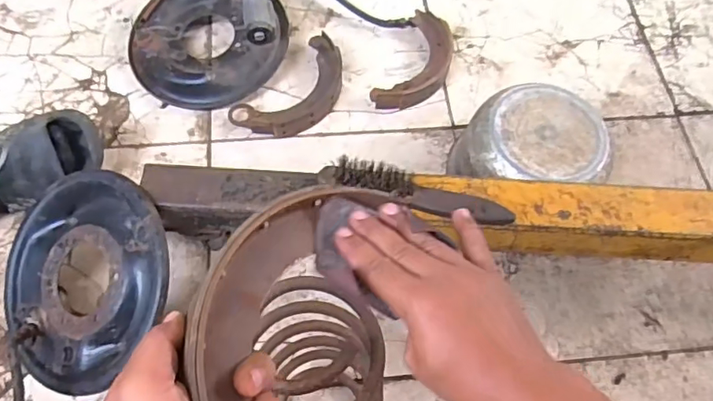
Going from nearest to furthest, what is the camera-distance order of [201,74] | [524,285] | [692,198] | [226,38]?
[692,198] → [524,285] → [201,74] → [226,38]

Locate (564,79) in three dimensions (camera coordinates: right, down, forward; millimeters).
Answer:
(368, -211, 1005)

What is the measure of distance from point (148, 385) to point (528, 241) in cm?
53.5

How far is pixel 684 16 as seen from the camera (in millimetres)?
1070

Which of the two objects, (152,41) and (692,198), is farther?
(152,41)

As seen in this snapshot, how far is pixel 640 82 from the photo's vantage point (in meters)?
1.006

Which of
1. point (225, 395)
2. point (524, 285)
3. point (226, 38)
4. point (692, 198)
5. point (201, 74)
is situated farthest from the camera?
point (226, 38)

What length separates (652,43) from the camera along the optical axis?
1057mm

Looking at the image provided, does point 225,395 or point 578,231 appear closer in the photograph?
point 225,395

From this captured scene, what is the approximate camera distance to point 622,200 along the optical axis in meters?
0.700

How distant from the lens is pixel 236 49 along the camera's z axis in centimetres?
94.1

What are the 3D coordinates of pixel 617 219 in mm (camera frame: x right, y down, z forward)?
(316, 25, 678)

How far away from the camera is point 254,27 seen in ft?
2.985

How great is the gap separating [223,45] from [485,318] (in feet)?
2.709

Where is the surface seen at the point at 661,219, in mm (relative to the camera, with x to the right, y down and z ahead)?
(375, 26, 688)

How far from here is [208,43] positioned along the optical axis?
0.996 meters

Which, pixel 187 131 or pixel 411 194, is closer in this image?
pixel 411 194

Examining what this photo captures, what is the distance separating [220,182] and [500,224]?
0.342 m

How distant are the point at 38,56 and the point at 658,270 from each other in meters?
1.072

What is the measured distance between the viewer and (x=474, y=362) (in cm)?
30.5

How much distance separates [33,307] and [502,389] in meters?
0.657

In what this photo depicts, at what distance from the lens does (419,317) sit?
0.312 meters
